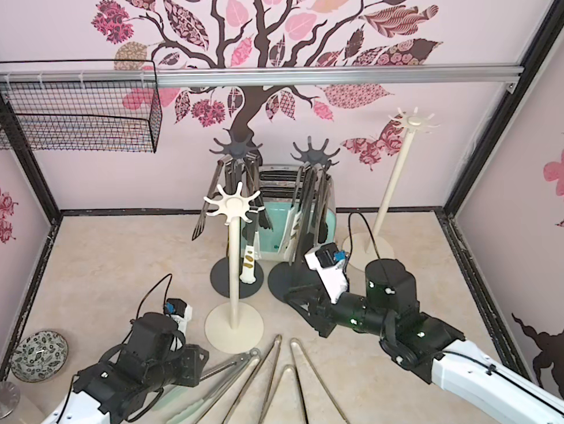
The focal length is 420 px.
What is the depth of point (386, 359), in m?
0.950
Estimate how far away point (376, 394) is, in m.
0.899
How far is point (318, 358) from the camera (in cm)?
94.7
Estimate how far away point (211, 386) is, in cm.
89.0
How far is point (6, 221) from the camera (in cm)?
103.2
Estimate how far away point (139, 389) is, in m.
0.581
